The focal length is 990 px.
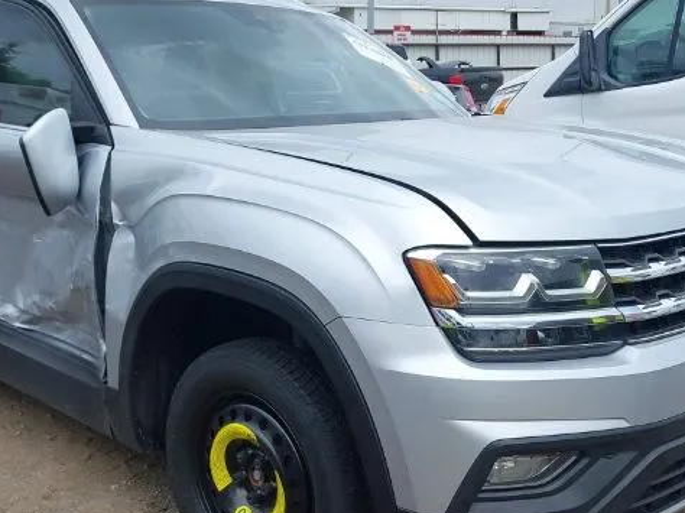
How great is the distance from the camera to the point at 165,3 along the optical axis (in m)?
3.65

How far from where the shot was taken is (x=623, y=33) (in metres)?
6.40

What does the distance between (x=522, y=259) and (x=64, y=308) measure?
65.3 inches

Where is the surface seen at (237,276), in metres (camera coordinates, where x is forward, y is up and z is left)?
(2.57, -0.05, 0.27)

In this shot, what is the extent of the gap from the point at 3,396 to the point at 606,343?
3.06m

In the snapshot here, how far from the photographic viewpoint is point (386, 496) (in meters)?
2.37

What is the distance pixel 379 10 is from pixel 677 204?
4978 centimetres

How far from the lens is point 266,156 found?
271cm

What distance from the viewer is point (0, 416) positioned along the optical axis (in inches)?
167

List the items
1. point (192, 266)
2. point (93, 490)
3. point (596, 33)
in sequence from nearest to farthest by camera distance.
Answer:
point (192, 266)
point (93, 490)
point (596, 33)

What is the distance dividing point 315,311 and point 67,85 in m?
1.43

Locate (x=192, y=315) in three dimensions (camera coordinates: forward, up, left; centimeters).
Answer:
(298, -18, 45)

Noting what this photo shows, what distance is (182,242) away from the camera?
2.73 m

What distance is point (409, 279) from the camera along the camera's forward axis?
7.52 feet

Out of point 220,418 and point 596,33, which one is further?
point 596,33

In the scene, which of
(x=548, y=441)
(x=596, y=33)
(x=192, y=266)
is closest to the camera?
(x=548, y=441)

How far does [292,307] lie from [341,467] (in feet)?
1.34

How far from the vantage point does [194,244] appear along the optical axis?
2695 mm

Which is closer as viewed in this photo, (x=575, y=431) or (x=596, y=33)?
(x=575, y=431)

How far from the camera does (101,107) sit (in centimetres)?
315

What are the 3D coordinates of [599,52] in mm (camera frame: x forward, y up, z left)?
(6372, 1280, -1602)

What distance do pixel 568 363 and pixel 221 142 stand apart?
1.19 meters

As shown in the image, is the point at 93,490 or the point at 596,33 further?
the point at 596,33
